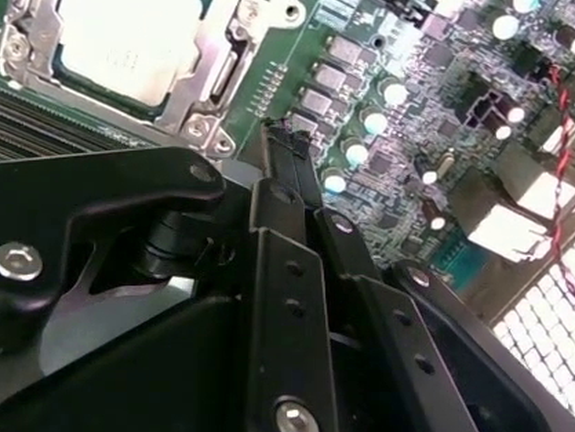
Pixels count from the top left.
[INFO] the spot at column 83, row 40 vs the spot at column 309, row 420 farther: The spot at column 83, row 40.
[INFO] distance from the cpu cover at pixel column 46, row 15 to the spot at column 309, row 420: 164 mm.
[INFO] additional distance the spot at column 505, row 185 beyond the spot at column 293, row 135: 47 mm.
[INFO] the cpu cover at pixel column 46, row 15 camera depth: 174 mm.
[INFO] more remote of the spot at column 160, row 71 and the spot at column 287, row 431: The spot at column 160, row 71.
